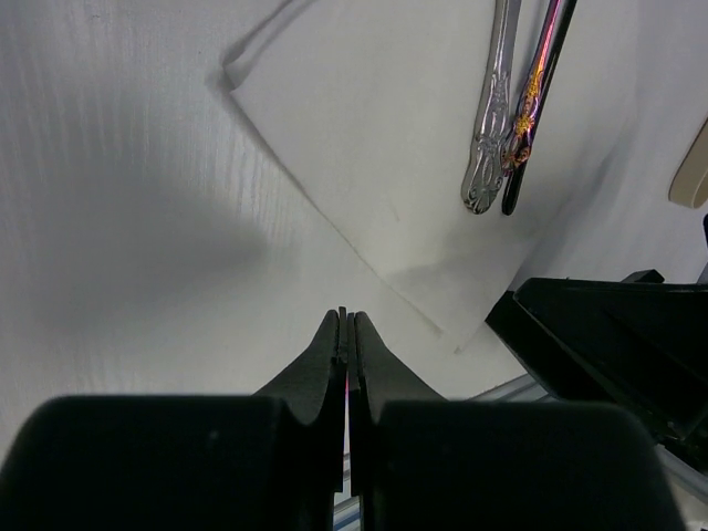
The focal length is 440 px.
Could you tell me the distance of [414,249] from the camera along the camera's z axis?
0.212 m

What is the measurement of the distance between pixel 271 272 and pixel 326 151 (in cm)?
5.1

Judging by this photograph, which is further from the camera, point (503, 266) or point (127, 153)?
point (503, 266)

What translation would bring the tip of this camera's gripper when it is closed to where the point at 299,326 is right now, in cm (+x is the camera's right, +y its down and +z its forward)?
(-2.1, 0.7, 4.0)

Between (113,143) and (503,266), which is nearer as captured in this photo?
(113,143)

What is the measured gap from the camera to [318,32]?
13.8 cm

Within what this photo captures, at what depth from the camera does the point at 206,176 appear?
5.41 inches

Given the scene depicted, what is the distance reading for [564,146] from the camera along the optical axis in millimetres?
251

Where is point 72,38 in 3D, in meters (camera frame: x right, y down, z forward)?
(-0.068, -0.056, 0.104)

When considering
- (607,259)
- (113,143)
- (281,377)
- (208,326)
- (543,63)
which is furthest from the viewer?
(607,259)

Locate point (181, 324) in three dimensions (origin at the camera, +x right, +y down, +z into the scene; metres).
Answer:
(-0.062, 0.020, 0.155)

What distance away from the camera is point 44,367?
13.3 centimetres

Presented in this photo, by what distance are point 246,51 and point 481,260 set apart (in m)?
0.173

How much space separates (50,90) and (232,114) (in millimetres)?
47

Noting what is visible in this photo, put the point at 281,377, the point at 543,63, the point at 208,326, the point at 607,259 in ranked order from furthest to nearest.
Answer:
the point at 607,259 > the point at 543,63 > the point at 208,326 > the point at 281,377

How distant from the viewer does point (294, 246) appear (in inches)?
6.66

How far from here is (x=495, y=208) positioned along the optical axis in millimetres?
237

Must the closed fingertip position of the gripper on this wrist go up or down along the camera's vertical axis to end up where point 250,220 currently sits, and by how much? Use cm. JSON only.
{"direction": "up", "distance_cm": 3.5}

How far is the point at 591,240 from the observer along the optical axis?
13.00 inches

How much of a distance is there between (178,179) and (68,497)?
0.117m

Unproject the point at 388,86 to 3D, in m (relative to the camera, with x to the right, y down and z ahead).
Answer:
(0.013, -0.068, 0.162)

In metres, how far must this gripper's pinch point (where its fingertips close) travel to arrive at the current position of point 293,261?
0.038

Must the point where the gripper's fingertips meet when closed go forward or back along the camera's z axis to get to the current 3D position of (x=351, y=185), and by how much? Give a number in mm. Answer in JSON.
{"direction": "forward", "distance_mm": 23}

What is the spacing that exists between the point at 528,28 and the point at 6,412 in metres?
0.246

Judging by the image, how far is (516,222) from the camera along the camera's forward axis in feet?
0.838

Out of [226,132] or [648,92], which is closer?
[226,132]

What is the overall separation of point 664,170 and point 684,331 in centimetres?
23.9
